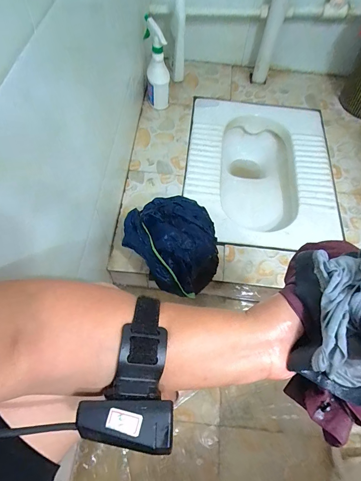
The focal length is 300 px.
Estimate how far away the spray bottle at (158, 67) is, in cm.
86.2
